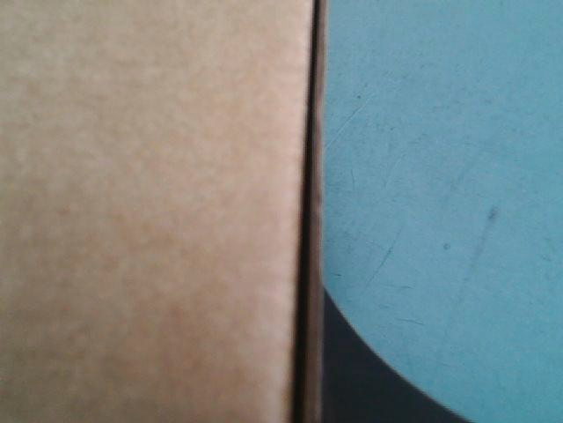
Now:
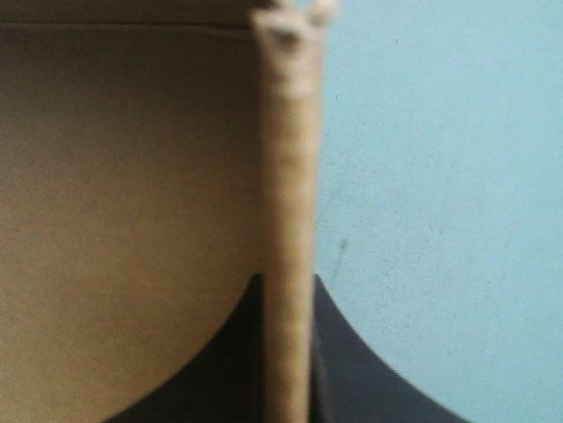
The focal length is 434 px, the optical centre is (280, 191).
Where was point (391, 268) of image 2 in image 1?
[555, 251]
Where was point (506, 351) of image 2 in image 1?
out of view
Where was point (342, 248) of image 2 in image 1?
[490, 219]
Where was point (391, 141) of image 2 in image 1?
out of view
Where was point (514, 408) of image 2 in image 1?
out of view
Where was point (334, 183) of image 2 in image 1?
[487, 130]
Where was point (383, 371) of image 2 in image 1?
on the gripper
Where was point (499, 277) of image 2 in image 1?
out of view
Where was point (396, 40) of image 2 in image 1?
out of view
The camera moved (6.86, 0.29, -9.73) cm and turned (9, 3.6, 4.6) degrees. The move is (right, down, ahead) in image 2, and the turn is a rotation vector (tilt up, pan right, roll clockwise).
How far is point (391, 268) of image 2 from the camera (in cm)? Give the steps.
Same point in image 1: (555, 251)
Lens distortion: small
Without the rotation = (555, 251) rotated by (-9, -3.6, -4.6) degrees = (532, 297)
Shift in x = 532 - 391 = 141 px
Pixels from centre = 532 - 280 = 252 px
Depth = (focal length × move right - pixels from centre × move ahead) / shift = (434 × 6.86 - 252 × (-9.73)) / 141 = (2977.24 - (-2451.96)) / 141 = 5429.2 / 141 = 38.5 cm
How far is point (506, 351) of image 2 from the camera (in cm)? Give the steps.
Same point in image 1: out of view, so can't triangulate
Depth ≈ 37.5 cm
